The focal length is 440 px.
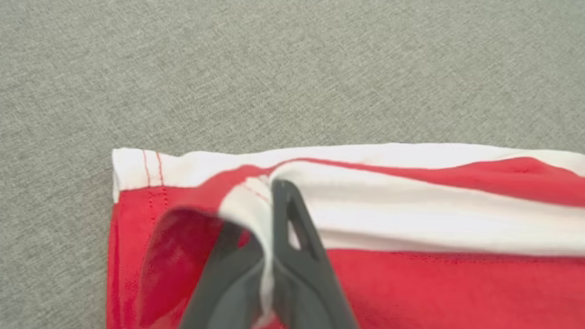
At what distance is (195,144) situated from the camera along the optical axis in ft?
0.61

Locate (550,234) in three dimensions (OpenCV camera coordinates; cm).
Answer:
(9.2, 2.5, 16.4)

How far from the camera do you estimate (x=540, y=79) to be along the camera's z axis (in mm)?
277

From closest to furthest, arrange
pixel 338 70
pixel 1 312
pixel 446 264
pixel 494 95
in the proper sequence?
pixel 1 312, pixel 446 264, pixel 338 70, pixel 494 95

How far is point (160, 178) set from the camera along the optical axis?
0.17m

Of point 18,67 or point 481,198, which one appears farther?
point 18,67

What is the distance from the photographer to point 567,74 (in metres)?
0.29

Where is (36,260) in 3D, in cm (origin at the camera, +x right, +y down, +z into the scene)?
(-8.8, 3.3, 14.3)

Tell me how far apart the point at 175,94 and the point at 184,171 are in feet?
0.14

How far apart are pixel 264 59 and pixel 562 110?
0.18m

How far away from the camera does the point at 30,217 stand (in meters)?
0.15

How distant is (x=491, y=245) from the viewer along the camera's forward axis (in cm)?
15.8

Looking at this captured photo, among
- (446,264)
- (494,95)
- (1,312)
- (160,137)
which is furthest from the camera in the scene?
(494,95)

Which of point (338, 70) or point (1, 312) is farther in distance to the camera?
point (338, 70)

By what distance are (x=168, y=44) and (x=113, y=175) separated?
81 millimetres

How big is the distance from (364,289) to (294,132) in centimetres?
8.3

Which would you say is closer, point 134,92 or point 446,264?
point 446,264

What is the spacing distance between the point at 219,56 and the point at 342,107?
0.215 feet

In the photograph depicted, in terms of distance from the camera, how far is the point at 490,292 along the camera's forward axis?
0.16 m

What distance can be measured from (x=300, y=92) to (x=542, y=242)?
0.390ft

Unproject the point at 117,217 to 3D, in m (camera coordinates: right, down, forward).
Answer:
(-0.064, 0.019, 0.156)

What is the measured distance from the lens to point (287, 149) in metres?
0.19

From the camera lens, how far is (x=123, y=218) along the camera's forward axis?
0.15 meters
